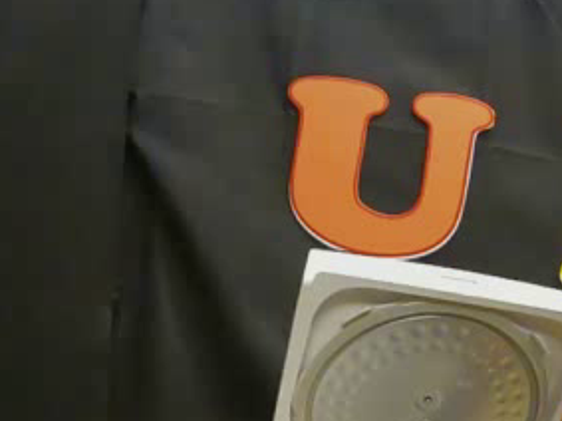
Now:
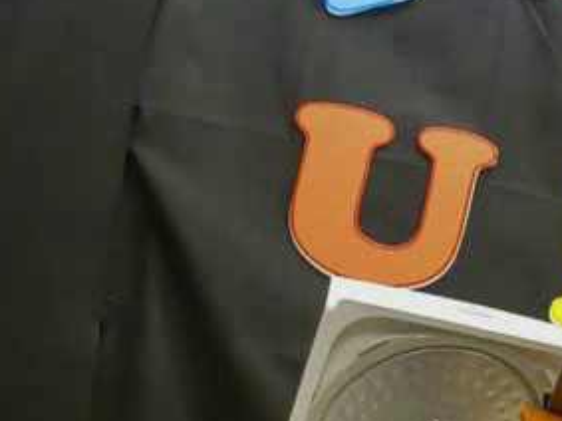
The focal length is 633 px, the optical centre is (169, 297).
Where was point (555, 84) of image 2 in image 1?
[548, 43]
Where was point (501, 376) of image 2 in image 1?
[491, 342]
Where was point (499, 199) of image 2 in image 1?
[500, 161]
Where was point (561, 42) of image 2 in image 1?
[551, 1]
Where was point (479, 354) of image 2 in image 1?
[467, 321]
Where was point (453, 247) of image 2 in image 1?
[456, 212]
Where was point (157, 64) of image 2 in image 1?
[149, 50]
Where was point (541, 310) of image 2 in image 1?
[549, 272]
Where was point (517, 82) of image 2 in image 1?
[509, 43]
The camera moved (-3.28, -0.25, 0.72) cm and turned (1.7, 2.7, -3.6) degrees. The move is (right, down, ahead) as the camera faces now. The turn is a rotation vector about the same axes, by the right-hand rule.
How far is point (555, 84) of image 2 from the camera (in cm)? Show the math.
In image 1: (548, 43)
Lens distortion: too large to triangulate
Depth ≈ 79.6 cm
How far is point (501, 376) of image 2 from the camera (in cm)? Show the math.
In image 1: (491, 342)
Lens distortion: too large to triangulate
Depth ≈ 40.0 cm
